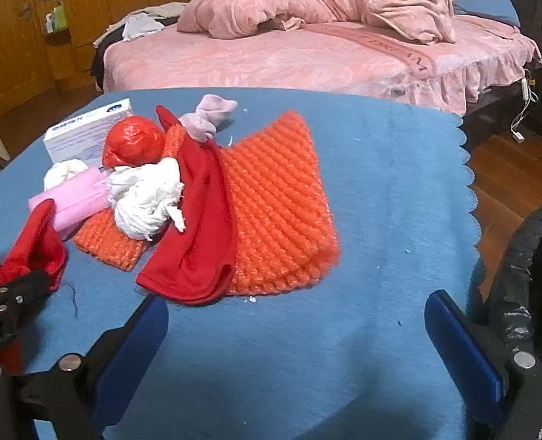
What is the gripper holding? Nothing
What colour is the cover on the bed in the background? The bed cover is pink.
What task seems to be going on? Sorting or tidying items on a table
closer one? the red cloth @ (202, 233) / the blue-covered table @ (348, 368) I'd say the blue-covered table.
